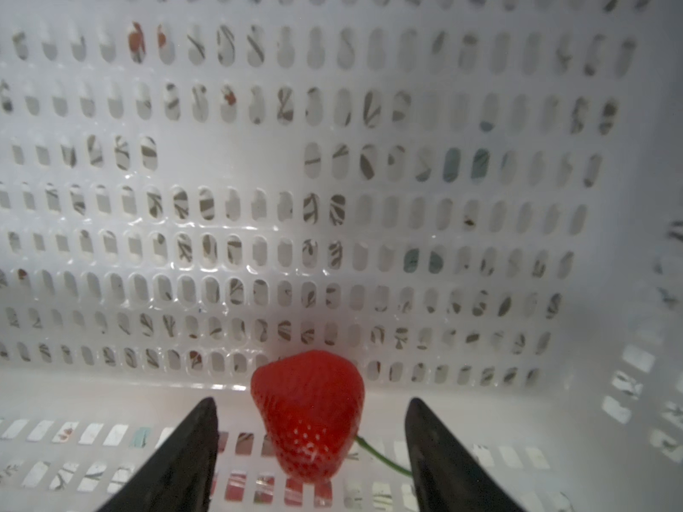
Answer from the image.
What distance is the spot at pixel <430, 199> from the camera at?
106 millimetres.
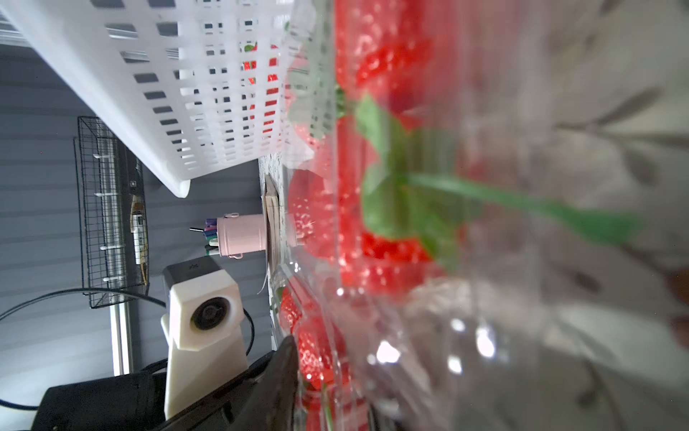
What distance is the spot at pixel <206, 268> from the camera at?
143 millimetres.
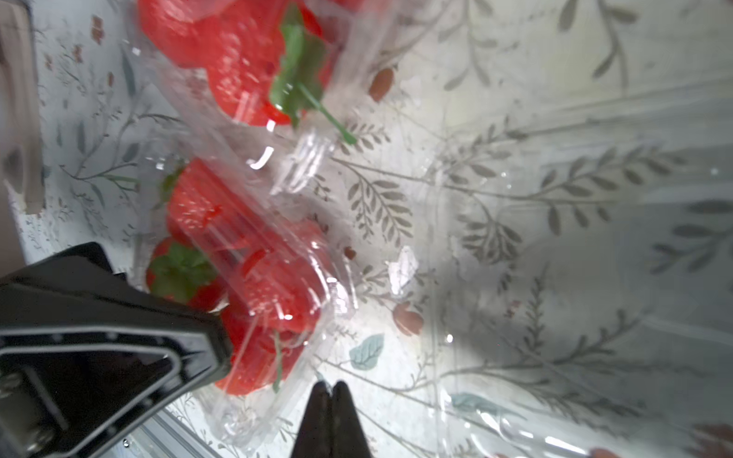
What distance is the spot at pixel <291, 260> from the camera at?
114 millimetres.
